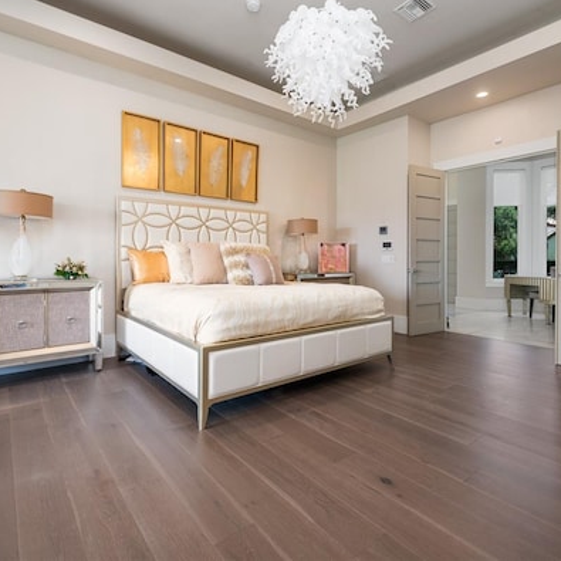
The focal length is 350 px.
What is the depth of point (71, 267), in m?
3.355
